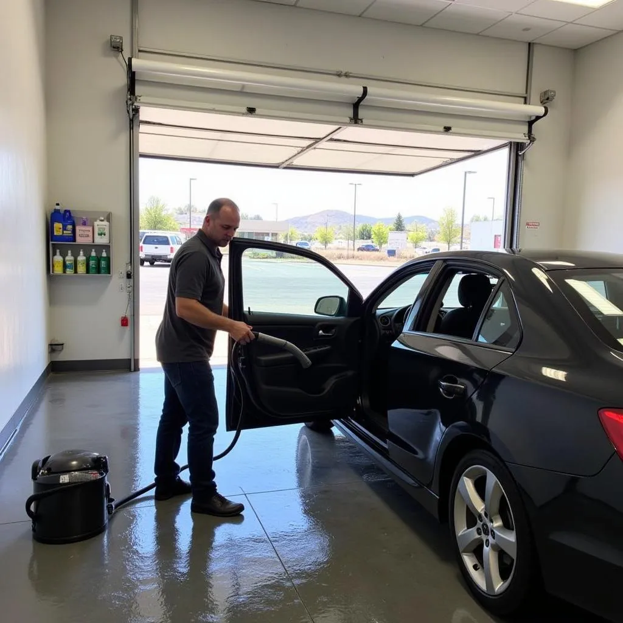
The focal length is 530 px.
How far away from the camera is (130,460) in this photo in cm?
360

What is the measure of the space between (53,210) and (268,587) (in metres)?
4.97

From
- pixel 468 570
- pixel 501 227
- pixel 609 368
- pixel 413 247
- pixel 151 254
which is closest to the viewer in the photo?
pixel 609 368

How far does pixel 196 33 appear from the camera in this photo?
6.04 meters

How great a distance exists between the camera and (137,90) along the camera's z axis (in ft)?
19.4

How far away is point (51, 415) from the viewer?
4.50 metres

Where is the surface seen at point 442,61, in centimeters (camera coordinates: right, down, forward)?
(168, -322, 689)

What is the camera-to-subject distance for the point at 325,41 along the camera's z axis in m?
6.45

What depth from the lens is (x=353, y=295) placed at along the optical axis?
3400mm

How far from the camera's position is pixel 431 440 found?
2.42 metres

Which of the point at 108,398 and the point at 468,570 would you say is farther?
the point at 108,398

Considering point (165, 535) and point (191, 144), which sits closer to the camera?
point (165, 535)

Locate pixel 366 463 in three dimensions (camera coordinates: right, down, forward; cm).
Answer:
(37, 103, 361)

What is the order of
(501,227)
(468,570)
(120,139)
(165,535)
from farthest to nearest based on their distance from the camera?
(501,227)
(120,139)
(165,535)
(468,570)

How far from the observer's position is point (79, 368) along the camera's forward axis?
6168 mm

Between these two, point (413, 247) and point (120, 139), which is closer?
point (120, 139)

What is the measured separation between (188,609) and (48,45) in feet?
19.5

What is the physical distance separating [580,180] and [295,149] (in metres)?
4.19

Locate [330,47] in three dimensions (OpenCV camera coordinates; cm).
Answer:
(23, -320, 647)

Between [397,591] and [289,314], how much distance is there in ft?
5.67

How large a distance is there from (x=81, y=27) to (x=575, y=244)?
679 cm

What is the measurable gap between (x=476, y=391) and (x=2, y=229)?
3.28 m

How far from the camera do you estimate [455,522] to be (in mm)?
2262
